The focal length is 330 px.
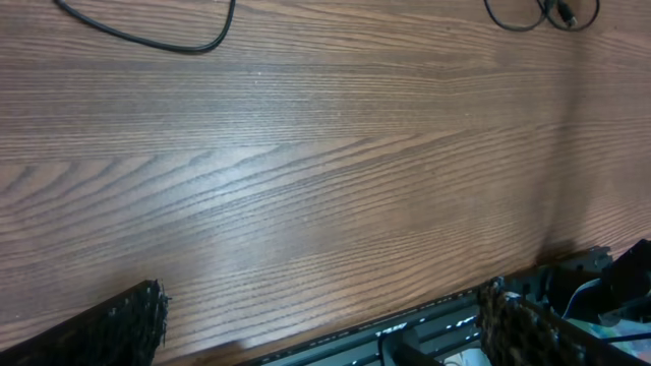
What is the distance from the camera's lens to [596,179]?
55.0 cm

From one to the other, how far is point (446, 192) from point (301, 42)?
0.257 metres

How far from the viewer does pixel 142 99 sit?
307mm

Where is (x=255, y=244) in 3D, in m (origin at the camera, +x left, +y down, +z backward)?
(0.071, 0.061, -0.329)

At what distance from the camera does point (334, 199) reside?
1.204ft

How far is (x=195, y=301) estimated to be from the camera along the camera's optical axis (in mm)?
303

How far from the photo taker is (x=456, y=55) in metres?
0.463

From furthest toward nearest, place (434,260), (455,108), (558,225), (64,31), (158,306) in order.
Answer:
(558,225) > (455,108) > (434,260) > (64,31) > (158,306)

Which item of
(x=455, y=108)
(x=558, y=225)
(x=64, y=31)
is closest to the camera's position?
(x=64, y=31)

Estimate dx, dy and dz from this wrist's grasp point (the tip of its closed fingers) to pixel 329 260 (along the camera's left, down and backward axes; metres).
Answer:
(-0.004, 0.050, -0.261)

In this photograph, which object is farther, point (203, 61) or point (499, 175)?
point (499, 175)

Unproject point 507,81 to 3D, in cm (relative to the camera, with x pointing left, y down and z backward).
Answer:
(-27.3, -15.4, -49.6)

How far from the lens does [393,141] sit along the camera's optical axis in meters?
0.406

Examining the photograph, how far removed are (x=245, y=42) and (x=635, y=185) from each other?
703 mm

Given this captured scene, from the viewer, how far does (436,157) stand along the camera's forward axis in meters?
0.428

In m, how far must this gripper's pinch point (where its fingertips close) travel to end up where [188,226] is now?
0.249

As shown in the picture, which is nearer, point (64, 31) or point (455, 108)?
point (64, 31)

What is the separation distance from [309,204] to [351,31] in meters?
0.220

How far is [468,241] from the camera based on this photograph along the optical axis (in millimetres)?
431

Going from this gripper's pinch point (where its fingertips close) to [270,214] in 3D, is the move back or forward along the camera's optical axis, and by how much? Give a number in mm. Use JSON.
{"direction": "forward", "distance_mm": 243}

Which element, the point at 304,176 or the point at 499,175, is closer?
the point at 304,176

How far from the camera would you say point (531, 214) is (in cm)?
48.2

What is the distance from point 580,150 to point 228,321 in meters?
0.593

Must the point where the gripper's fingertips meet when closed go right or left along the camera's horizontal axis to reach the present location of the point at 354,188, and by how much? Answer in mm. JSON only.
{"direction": "right", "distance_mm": 33}

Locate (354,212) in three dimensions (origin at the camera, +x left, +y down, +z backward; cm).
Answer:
(-3.1, 3.3, -37.4)

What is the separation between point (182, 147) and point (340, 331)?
0.808 feet

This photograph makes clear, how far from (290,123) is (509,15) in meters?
0.416
